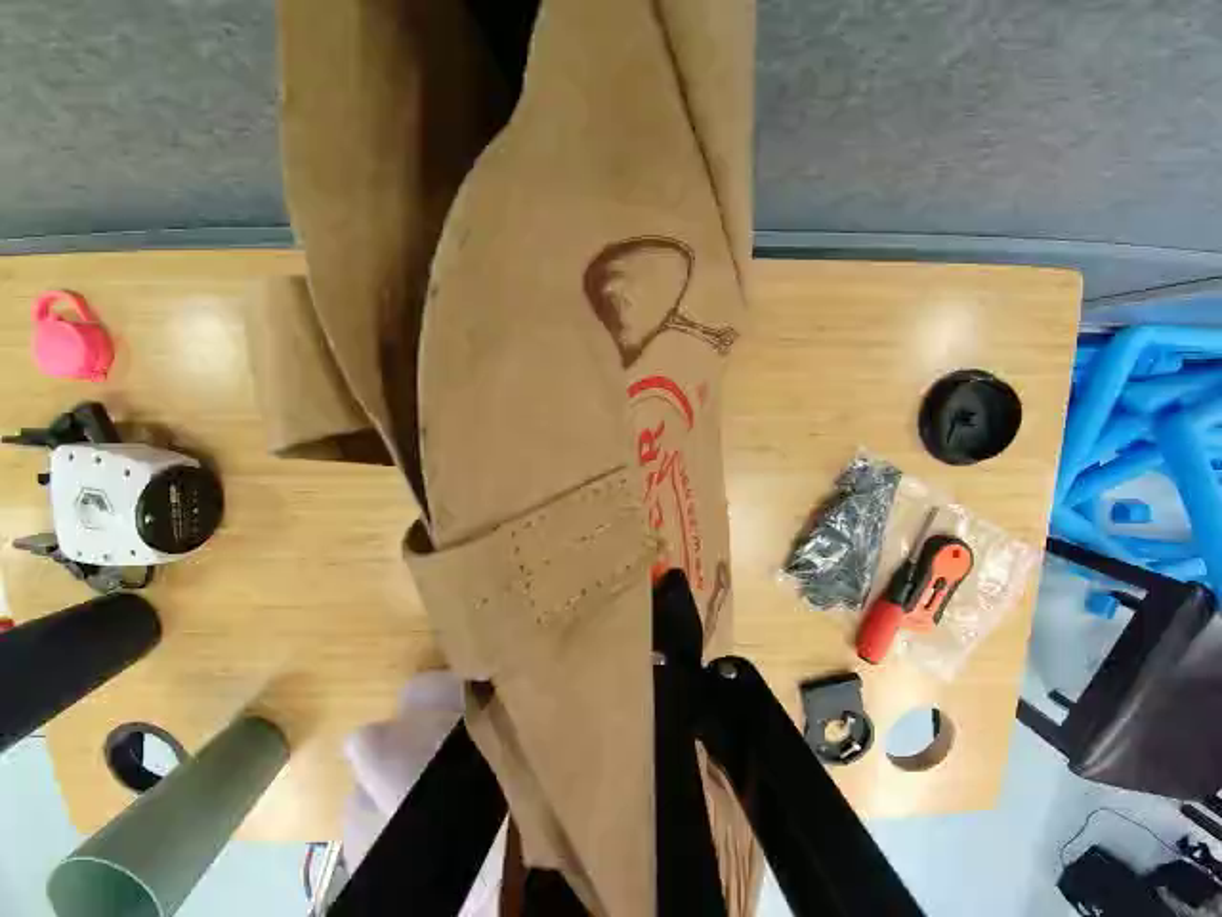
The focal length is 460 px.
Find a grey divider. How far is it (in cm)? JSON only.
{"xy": [142, 864], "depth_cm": 30.6}
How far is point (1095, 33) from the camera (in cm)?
18.8
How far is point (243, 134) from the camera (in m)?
0.28
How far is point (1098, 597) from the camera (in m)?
1.26
